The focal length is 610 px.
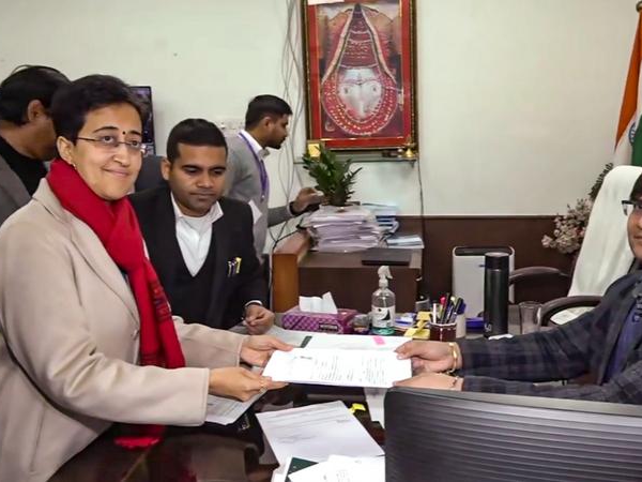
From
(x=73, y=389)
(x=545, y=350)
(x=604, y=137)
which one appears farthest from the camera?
(x=604, y=137)

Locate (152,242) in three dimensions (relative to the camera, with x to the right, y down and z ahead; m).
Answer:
(-0.51, 0.00, 1.90)

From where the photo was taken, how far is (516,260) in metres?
3.76

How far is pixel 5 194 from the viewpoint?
1834mm

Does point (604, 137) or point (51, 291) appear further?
point (604, 137)

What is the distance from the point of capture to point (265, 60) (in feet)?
12.6

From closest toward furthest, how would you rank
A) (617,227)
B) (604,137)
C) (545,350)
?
(545,350)
(617,227)
(604,137)

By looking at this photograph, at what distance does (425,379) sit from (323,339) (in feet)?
1.44

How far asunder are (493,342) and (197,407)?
79 cm

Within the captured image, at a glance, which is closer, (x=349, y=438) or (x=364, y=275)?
(x=349, y=438)

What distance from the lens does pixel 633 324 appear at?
1.41 m

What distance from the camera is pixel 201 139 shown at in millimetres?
2032

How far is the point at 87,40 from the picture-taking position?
3990 millimetres

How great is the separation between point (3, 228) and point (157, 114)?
2928 mm

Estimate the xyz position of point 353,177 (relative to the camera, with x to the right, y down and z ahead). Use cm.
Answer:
(20, -39, 372)

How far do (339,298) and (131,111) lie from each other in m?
1.72

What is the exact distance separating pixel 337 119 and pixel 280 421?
9.08 ft

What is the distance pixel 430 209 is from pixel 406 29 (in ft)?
3.59

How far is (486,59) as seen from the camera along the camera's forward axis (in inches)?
142

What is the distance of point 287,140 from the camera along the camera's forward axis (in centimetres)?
389

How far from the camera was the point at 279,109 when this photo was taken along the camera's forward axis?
3181mm

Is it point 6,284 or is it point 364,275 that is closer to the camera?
point 6,284

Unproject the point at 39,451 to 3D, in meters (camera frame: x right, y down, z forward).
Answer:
(-0.53, 0.39, 1.19)
